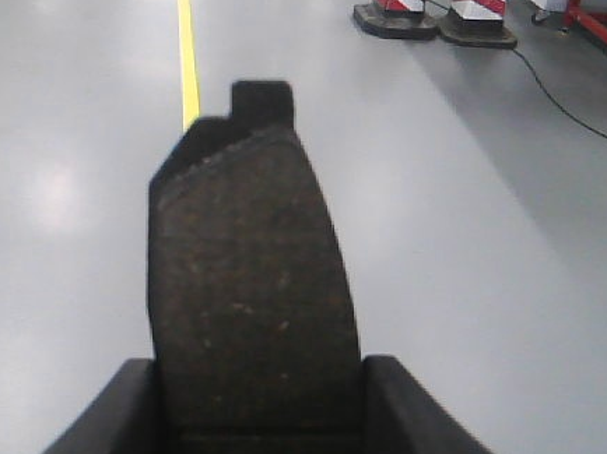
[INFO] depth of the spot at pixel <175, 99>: 242.2 centimetres.
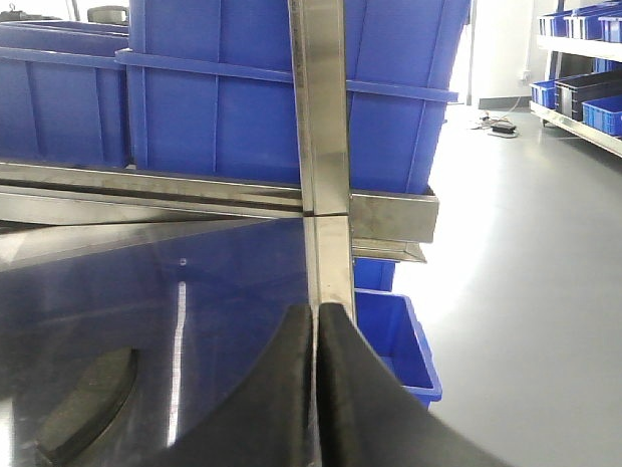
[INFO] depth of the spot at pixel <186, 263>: 55.2 centimetres.
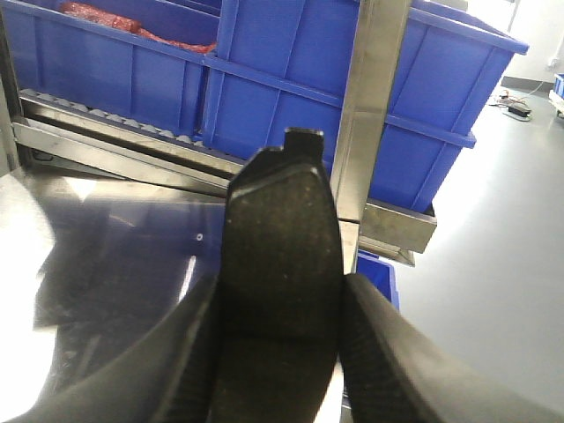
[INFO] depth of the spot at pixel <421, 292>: 184.6 centimetres.
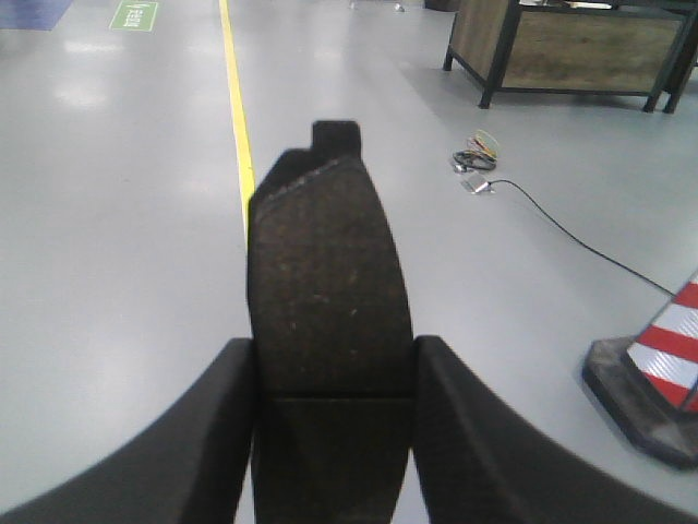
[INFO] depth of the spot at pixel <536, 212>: 213.6 centimetres.
